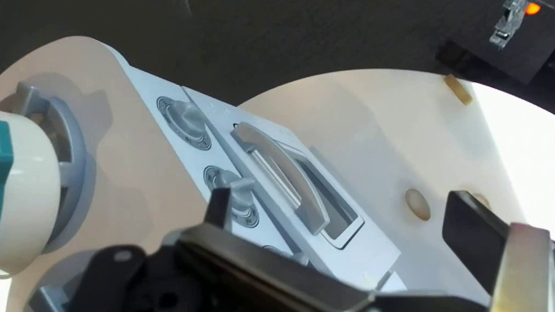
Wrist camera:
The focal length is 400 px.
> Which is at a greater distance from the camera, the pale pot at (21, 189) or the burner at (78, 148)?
burner
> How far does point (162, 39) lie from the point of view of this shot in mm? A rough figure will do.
1749
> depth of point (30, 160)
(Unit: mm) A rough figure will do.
255
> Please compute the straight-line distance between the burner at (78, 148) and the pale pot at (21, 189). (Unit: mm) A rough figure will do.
63
